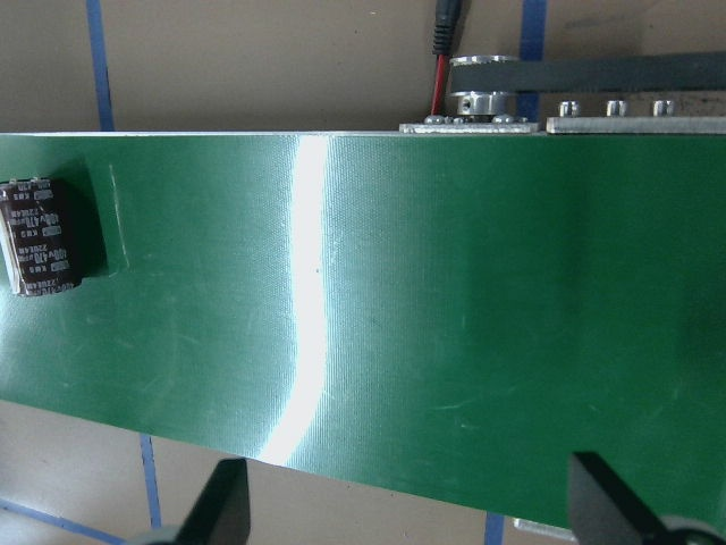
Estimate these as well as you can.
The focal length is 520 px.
Operator: For the fingers to point straight at the capacitor, how much horizontal and vertical travel is needed, in cm?
Robot: Left: 16.4 centimetres and up: 6.5 centimetres.
Operator: Does the TCP fall short of the capacitor after 18 centimetres along its heading? (Y/N)
Robot: N.
